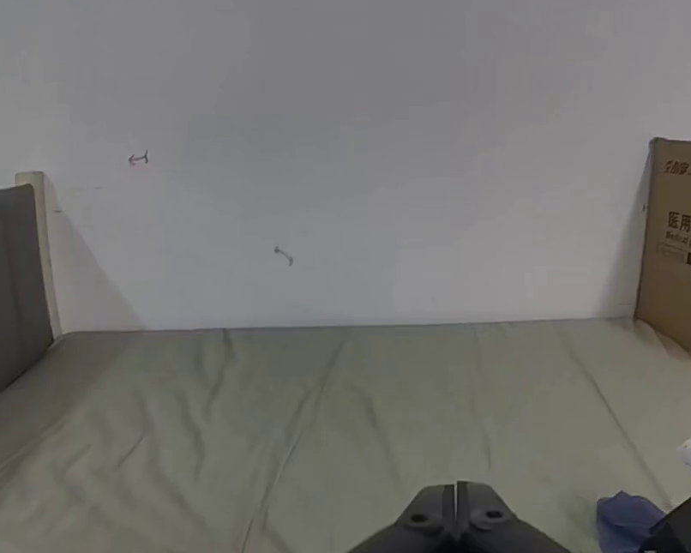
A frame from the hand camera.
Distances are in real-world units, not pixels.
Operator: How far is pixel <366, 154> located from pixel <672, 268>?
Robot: approx. 79.2 centimetres
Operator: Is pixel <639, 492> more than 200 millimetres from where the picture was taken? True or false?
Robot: true
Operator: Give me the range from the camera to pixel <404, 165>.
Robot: approx. 106.6 centimetres
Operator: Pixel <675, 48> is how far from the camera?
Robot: approx. 99.1 centimetres
